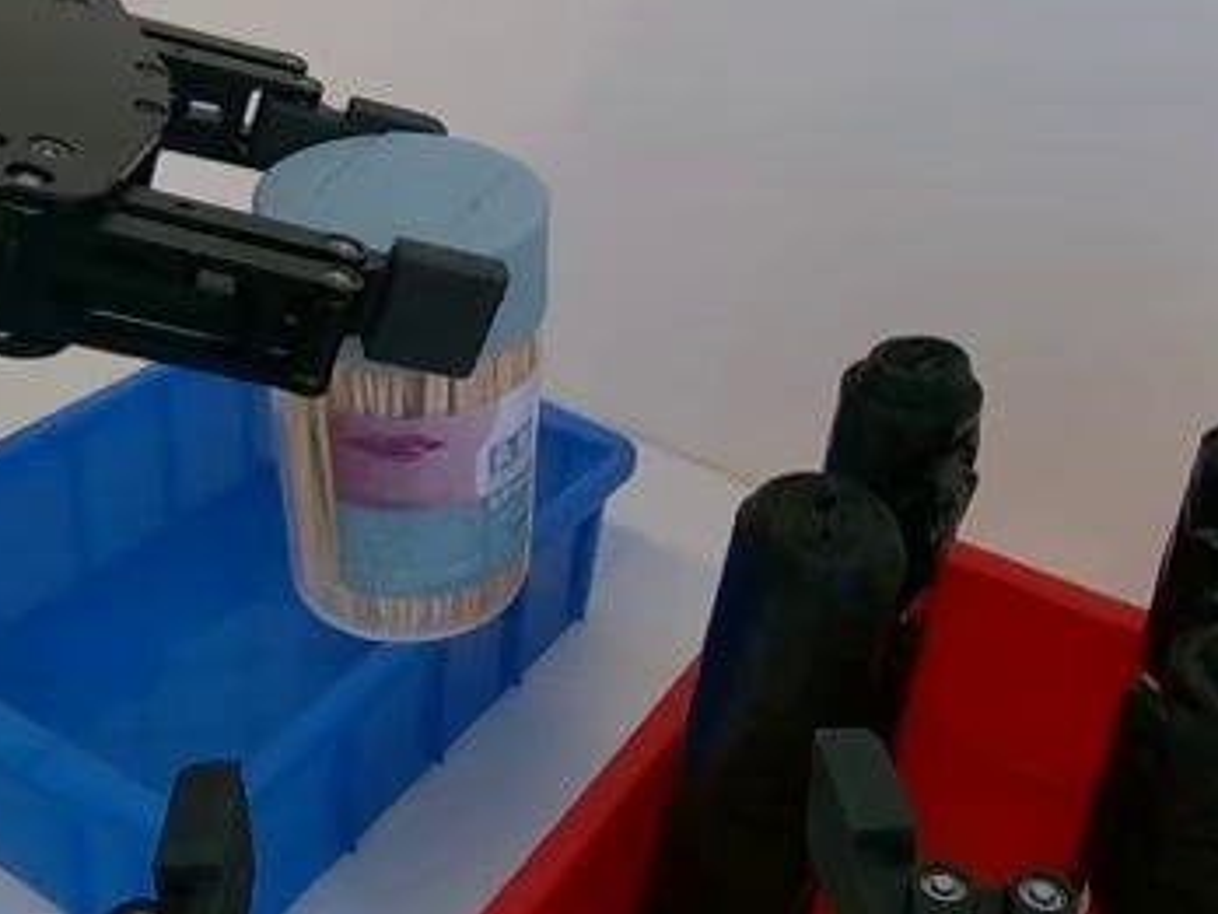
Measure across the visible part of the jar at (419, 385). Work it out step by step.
Real size ≈ 4.4 cm
Opposite edges: (278, 399), (535, 375)
Apparent size = √((535 - 278)² + (399 - 375)²) = 258 px
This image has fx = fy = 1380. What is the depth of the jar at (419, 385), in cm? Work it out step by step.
Depth = focal length × real size / apparent size = 1380 × 4.4 / 258 = 23.5 cm
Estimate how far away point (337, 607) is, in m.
0.254
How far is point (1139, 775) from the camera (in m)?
0.274
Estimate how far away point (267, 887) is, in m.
0.381
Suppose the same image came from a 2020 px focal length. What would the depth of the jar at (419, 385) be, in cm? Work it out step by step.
Depth = focal length × real size / apparent size = 2020 × 4.4 / 258 = 34.4 cm
